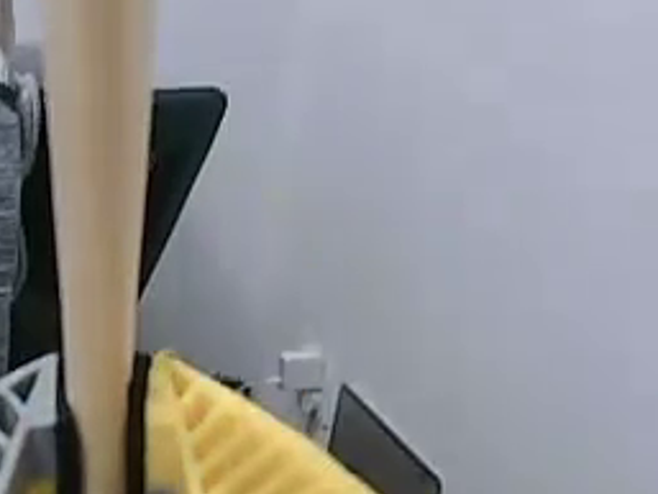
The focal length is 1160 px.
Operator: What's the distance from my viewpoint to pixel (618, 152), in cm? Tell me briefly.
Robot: From the viewpoint of this photo, pixel (618, 152) is 113.2 cm away.
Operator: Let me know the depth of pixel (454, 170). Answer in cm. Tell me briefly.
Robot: The camera sees pixel (454, 170) at a depth of 135.2 cm.
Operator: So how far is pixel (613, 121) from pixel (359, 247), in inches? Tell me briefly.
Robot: Pixel (613, 121) and pixel (359, 247) sit about 18.3 in from each other.
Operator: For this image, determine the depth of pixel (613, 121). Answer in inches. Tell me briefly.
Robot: The depth of pixel (613, 121) is 44.6 in.
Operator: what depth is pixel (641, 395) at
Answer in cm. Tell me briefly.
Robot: From where the picture was taken, pixel (641, 395) is about 111.3 cm away.
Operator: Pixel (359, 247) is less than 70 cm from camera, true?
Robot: No
